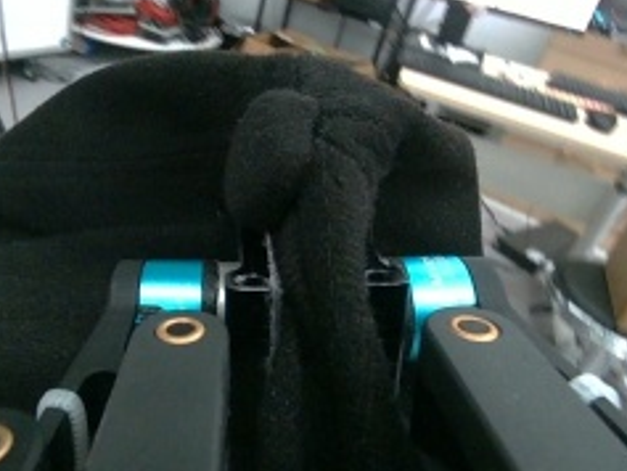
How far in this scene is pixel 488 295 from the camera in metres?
0.089

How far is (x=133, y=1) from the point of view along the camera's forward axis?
112.39 inches

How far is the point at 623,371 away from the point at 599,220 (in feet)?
1.871

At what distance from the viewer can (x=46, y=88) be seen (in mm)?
2308

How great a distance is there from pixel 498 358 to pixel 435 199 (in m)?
0.054

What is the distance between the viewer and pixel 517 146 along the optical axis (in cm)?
183.9

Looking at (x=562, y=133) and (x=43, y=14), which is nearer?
(x=562, y=133)

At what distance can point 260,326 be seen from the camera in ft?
0.286

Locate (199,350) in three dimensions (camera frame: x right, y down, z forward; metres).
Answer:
(-0.014, 0.014, 0.068)

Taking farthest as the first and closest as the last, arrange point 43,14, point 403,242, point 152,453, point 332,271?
point 43,14, point 403,242, point 332,271, point 152,453

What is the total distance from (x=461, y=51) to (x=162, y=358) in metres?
1.775

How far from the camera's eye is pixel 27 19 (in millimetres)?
2091

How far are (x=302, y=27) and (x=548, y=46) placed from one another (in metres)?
1.429

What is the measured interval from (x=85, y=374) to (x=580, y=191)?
6.445 ft

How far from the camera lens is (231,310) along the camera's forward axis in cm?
8.6

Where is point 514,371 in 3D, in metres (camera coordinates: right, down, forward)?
(0.022, 0.015, 0.069)

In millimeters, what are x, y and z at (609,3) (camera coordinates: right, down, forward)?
(738, -586, 1547)

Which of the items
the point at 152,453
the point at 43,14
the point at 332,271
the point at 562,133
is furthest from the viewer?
the point at 43,14

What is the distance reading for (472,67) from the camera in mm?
1569

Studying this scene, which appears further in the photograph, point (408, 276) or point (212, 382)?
point (408, 276)

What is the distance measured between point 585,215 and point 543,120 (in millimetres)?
623

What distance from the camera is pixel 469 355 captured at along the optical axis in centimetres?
7.1

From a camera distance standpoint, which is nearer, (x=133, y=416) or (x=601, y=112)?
(x=133, y=416)
